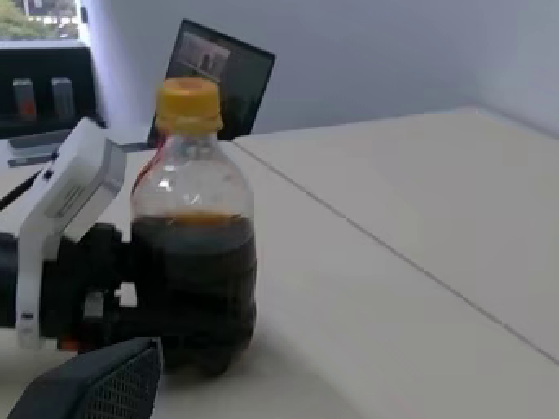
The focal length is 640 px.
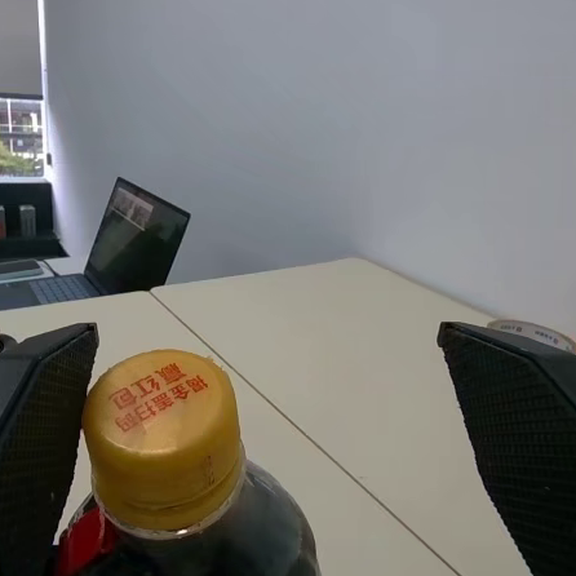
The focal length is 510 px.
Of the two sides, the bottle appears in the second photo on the left.
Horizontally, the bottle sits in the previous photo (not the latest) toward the left.
